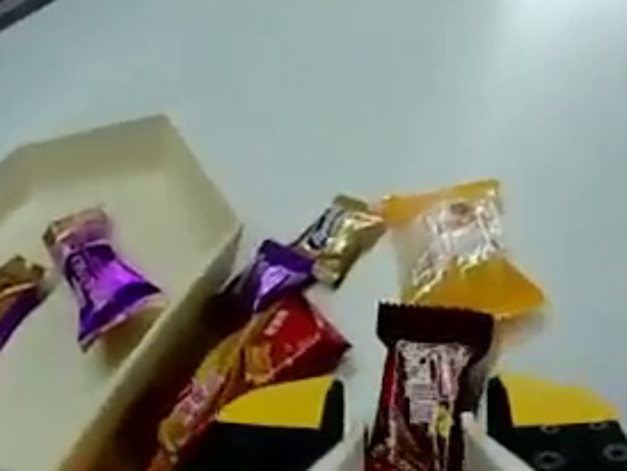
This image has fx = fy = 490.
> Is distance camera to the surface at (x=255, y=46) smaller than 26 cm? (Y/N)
N
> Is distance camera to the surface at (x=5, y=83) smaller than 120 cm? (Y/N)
Y
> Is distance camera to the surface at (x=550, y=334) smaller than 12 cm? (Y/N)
N
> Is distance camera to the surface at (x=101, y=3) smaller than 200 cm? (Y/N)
Y
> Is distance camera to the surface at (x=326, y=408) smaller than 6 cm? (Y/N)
N
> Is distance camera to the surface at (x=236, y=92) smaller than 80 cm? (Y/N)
Y
